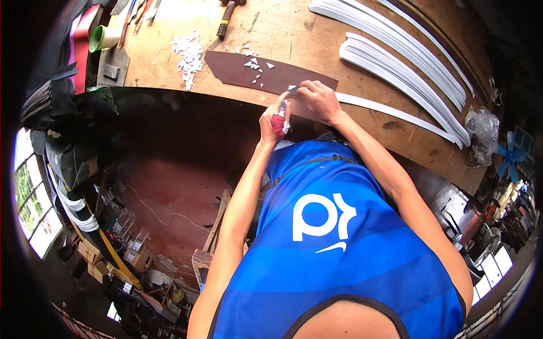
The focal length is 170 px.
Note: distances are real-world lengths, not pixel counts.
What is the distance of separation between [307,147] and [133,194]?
7.096 ft

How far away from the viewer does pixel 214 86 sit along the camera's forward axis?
0.47 meters

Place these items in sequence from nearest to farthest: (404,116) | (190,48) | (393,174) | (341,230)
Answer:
(341,230) < (393,174) < (190,48) < (404,116)

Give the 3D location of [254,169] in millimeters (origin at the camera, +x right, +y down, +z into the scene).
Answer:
(-64, -2, 412)

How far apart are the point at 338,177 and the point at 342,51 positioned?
37.5cm

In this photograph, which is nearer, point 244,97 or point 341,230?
point 341,230

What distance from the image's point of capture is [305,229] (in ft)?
0.81

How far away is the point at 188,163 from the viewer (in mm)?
1415

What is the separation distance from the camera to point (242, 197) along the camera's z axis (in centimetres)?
38.0

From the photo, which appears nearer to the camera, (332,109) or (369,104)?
(332,109)

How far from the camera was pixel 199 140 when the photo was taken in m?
1.35

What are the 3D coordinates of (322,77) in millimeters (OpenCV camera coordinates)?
(120, -273, 448)

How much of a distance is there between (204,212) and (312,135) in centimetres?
130.0

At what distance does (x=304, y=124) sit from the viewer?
47.01 inches

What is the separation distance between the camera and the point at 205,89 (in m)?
0.47

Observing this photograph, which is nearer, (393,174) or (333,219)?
(333,219)

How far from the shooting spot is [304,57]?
1.389 feet

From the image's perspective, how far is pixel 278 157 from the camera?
52.1 centimetres

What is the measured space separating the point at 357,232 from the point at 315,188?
0.11 metres

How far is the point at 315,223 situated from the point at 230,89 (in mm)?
446

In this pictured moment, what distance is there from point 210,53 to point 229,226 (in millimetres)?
498

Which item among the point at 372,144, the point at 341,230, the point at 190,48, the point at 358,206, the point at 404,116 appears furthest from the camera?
the point at 404,116

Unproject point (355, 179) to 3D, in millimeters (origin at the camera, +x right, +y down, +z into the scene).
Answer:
(149, 20, 329)
